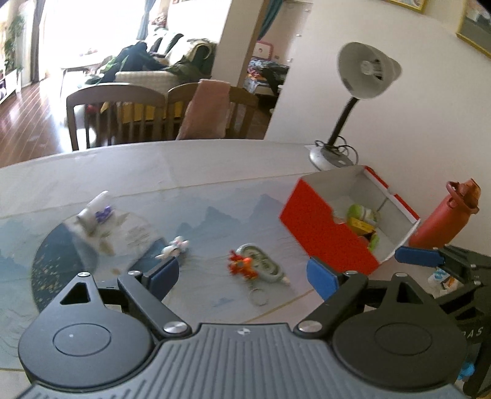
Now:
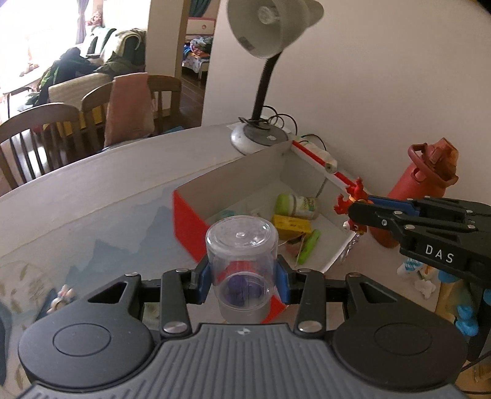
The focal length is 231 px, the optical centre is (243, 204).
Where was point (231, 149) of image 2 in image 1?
[310, 165]
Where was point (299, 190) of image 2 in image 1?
[364, 204]
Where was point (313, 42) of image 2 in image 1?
hidden
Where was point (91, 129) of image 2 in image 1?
[170, 121]
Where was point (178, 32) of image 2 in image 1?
[246, 52]
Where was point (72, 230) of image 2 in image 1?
[181, 194]
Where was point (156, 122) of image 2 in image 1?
[226, 130]
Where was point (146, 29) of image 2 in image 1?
[217, 42]
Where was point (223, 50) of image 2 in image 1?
[298, 80]
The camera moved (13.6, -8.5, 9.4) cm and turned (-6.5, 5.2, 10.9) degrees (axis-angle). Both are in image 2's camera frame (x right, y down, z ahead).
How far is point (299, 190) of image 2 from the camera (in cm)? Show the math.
In image 1: (364, 204)
Lens distortion: too large to triangulate
Depth ≈ 47.9 cm
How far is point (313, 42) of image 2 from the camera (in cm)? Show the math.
In image 1: hidden, so can't triangulate
Depth ≈ 54.9 cm
